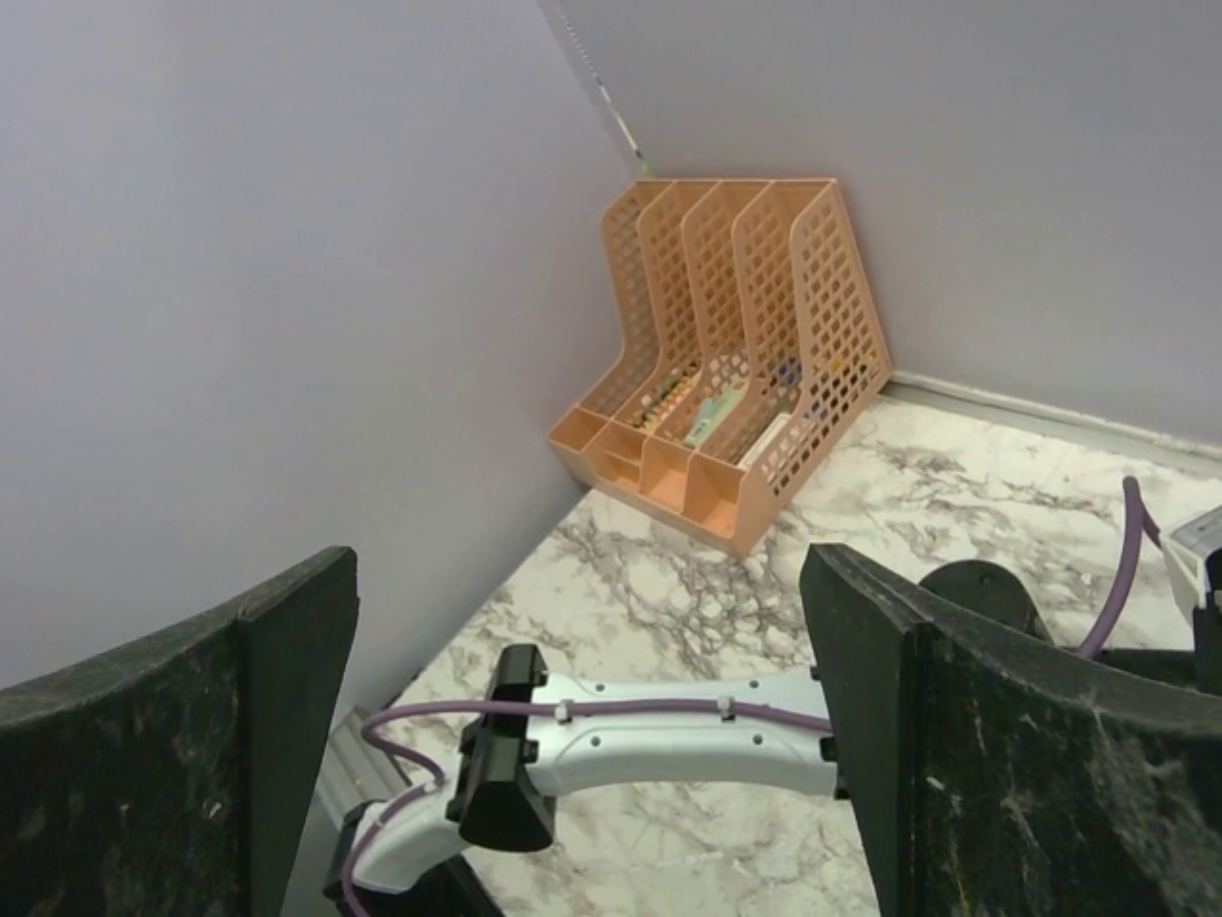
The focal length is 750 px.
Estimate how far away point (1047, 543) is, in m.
0.697
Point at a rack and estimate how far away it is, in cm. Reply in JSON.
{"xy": [753, 358], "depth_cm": 87.8}
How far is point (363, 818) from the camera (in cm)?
64.9
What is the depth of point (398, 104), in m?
0.802
